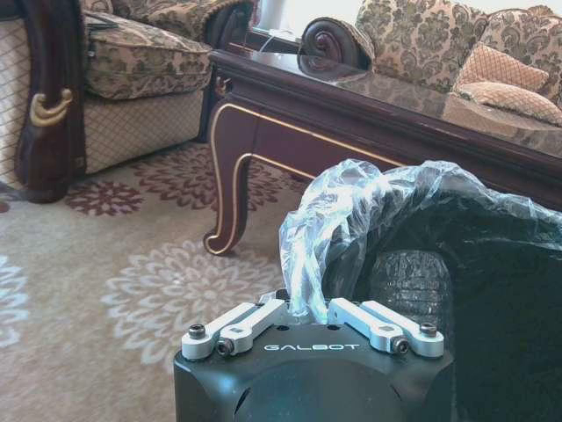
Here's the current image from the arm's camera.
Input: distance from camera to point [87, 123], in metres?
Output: 0.983 metres.
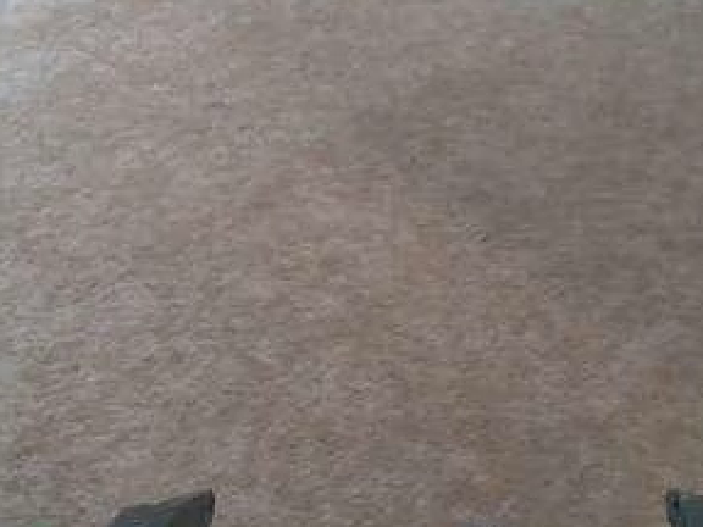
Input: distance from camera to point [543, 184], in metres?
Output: 0.425 metres.
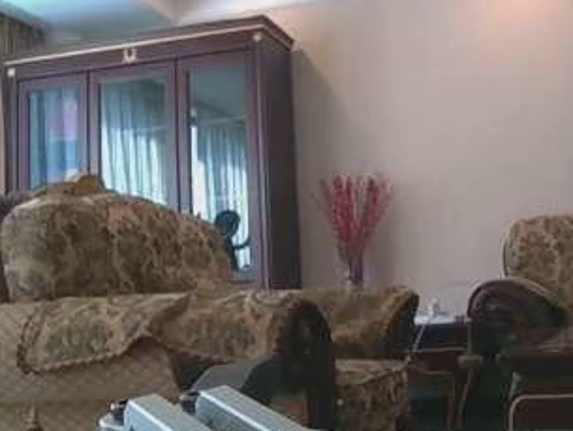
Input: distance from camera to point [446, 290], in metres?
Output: 3.673 metres.
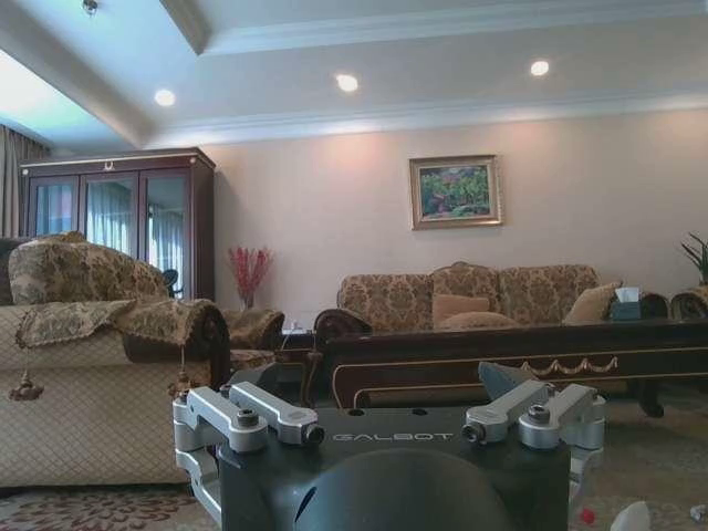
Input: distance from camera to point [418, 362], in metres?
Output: 1.621 metres.
